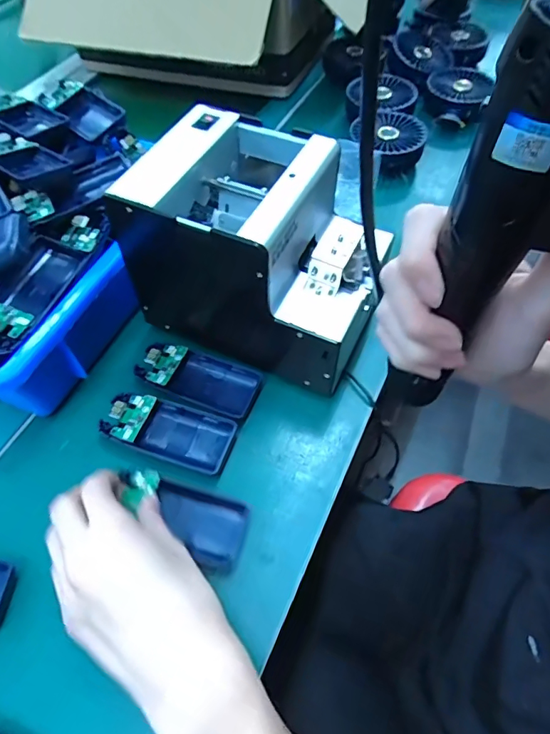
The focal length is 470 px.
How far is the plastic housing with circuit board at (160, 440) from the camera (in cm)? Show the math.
Endpoints: (108, 411), (230, 452)
True size ≈ 9.9 cm
Size in the image = √((230 - 108)² + (452 - 411)²) = 129 px
Distance from the camera = focal length · true size / size in the image = 470 · 9.9 / 129 = 36.1 cm
